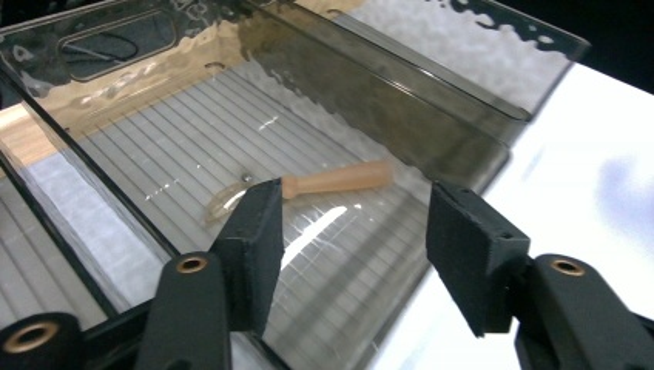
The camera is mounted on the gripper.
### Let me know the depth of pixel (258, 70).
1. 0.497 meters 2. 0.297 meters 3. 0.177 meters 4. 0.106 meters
2

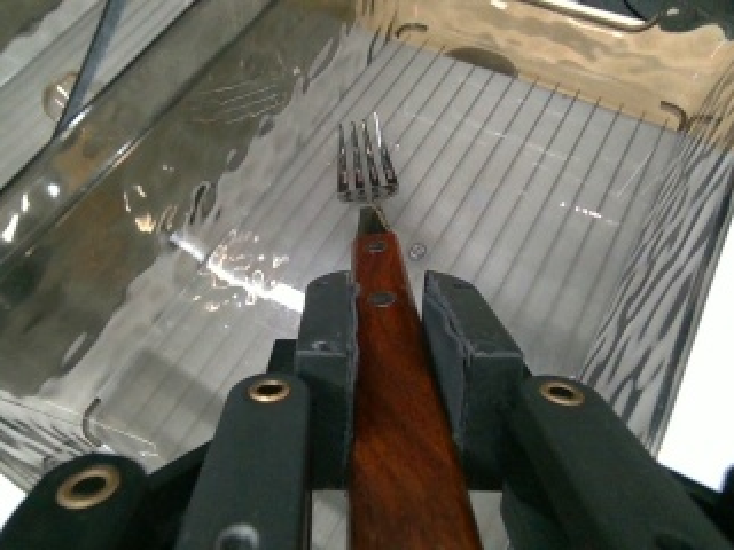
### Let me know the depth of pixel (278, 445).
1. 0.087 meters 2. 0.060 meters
2

